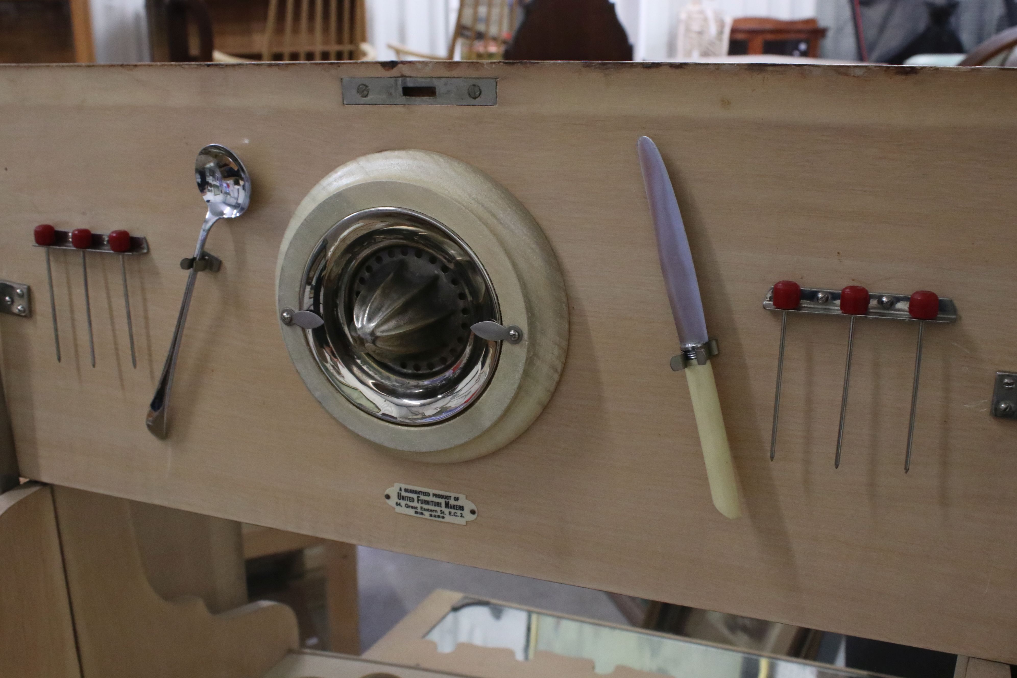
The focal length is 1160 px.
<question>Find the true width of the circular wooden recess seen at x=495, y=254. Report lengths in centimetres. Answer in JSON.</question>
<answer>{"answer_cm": 17.3}</answer>
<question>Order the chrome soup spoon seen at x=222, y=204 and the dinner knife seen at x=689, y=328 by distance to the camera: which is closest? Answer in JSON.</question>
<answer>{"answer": "dinner knife"}</answer>
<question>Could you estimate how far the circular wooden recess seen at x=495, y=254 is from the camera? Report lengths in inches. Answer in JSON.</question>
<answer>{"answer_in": 24.6}</answer>
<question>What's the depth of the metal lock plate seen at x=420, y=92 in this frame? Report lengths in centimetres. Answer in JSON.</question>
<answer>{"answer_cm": 63.6}</answer>
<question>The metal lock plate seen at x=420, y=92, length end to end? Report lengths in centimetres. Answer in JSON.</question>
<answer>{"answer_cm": 8.5}</answer>
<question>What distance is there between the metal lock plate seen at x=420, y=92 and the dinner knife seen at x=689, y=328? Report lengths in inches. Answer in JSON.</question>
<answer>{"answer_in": 7.7}</answer>
